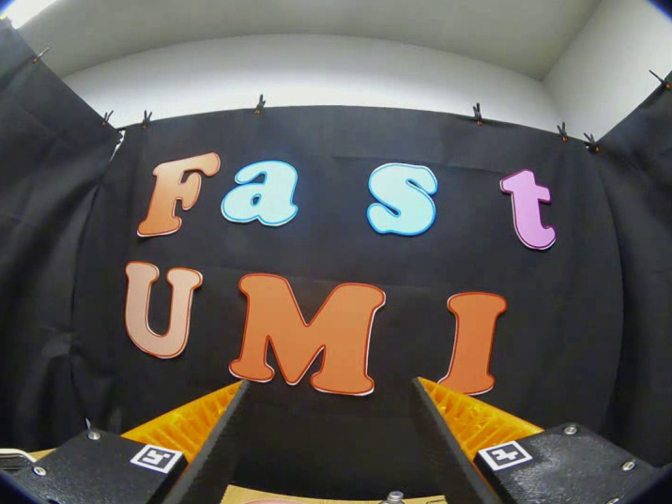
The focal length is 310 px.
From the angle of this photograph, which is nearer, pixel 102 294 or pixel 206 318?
pixel 206 318

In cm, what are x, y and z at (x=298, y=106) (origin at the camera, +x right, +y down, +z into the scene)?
(-13.8, -62.9, 103.5)

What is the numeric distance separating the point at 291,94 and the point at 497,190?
1316mm

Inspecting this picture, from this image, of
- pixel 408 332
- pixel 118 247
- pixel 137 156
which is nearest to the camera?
pixel 408 332

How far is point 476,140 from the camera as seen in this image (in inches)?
34.93

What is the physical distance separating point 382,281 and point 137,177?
1.011 metres

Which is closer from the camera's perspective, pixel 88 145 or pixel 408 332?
pixel 408 332

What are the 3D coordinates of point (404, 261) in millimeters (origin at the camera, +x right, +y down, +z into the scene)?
(174, 27, 773)

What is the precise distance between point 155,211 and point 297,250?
54.1cm

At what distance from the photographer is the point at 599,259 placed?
28.09 inches

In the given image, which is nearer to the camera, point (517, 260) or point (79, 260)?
point (517, 260)

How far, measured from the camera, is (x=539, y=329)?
0.695 m

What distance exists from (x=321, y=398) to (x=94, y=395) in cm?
87.3

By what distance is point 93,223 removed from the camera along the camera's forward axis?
92.2 centimetres

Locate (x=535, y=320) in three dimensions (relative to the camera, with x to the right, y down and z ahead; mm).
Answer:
(553, 215, 705)

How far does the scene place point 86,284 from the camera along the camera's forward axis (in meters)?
0.843

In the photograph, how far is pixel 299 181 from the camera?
2.879 ft

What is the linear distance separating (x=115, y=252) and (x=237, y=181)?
0.538 metres

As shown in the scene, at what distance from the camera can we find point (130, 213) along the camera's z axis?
93.5 cm

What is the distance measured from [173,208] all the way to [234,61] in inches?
59.68

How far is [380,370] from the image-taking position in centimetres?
68.8

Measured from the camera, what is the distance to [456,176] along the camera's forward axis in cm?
83.6

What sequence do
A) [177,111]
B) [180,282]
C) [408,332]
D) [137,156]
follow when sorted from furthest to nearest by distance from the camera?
[177,111]
[137,156]
[180,282]
[408,332]
